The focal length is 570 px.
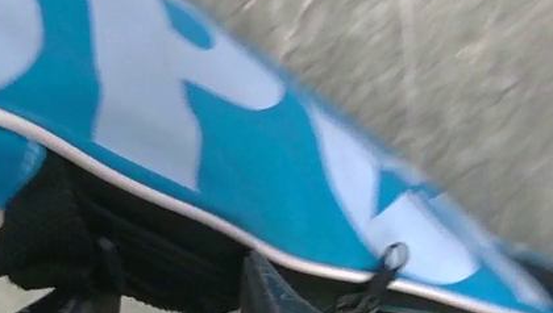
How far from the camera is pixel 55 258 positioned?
4.84 inches

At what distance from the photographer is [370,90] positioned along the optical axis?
0.44 meters

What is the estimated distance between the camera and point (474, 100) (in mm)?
480

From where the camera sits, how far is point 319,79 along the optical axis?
422 mm

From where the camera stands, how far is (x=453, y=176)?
47.6cm

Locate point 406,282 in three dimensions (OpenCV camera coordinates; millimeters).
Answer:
(43, 43, 197)

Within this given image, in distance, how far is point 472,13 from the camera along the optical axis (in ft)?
1.56

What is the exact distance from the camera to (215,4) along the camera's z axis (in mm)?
386

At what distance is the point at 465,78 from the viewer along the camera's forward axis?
475mm

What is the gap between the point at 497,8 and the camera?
1.589ft
